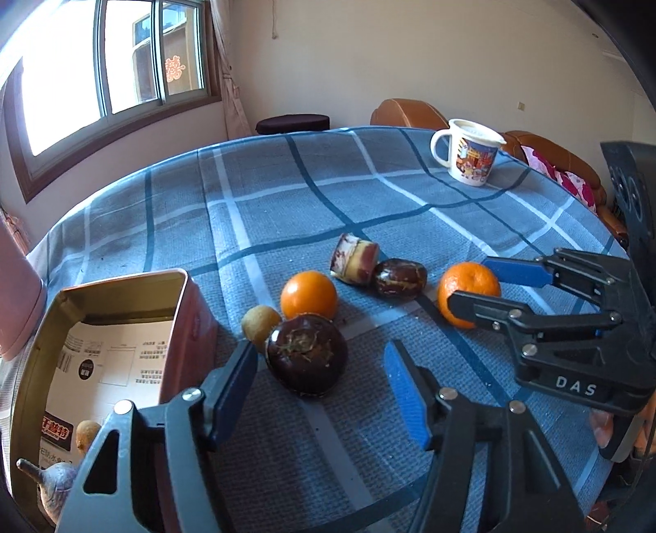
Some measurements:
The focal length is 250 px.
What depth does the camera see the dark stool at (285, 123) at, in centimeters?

163.2 cm

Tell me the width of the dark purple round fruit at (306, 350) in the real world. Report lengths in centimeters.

4.2 cm

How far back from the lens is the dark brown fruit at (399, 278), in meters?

0.160 m

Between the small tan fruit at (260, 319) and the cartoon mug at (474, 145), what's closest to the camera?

the small tan fruit

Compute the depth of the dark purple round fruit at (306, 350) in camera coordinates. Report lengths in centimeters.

11.8 cm

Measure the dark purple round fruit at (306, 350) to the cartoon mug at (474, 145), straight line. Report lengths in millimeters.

386 mm

